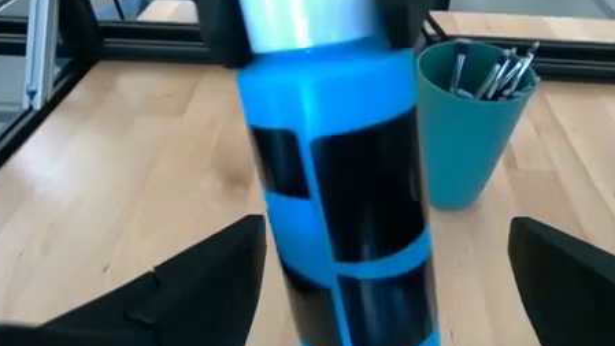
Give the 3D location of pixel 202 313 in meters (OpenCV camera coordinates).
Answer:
(-0.017, 0.023, 0.074)

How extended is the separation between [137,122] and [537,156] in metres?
0.408

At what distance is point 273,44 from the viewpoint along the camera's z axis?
0.074 meters

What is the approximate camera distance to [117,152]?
44.4 cm

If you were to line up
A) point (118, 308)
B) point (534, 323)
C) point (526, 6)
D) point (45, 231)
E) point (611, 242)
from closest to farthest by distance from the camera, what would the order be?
point (118, 308) < point (534, 323) < point (611, 242) < point (45, 231) < point (526, 6)

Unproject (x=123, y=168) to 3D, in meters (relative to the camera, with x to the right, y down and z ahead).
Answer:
(-0.167, -0.004, 0.427)

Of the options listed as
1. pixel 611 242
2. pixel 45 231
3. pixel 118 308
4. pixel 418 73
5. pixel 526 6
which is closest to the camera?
pixel 118 308

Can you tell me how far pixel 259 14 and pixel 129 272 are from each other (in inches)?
12.32

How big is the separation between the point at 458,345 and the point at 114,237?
0.889 feet

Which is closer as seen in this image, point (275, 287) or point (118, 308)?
point (118, 308)

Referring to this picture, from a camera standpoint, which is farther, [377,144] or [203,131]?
[203,131]

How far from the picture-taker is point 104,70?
557mm

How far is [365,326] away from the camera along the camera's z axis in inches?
3.27

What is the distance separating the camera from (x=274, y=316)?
0.312 meters

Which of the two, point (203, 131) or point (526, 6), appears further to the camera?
point (526, 6)

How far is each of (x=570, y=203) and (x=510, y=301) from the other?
128 millimetres

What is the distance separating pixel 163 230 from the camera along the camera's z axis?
1.220 feet

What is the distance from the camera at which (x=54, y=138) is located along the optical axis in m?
0.464

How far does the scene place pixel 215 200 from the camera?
1.291 feet

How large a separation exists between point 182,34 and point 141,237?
0.317m

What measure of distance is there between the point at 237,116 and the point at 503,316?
0.318 meters

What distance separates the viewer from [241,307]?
92 millimetres

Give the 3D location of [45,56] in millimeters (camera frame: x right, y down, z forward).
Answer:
(-281, -126, 504)
